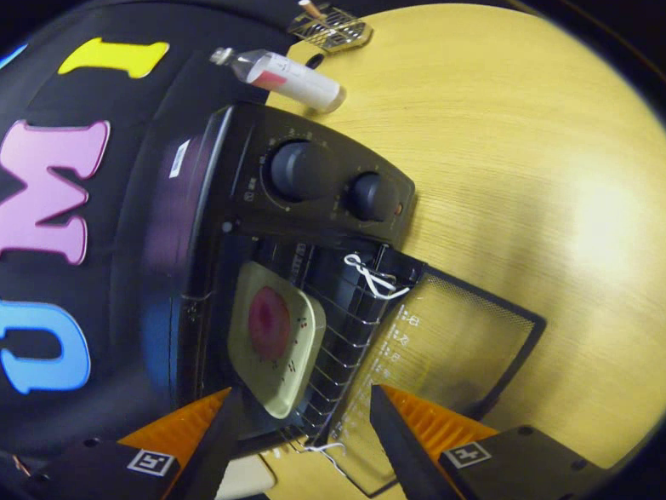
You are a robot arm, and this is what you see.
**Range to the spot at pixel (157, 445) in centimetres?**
6.2

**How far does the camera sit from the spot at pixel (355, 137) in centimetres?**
32.2

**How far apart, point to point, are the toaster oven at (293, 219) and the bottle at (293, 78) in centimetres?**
25.5

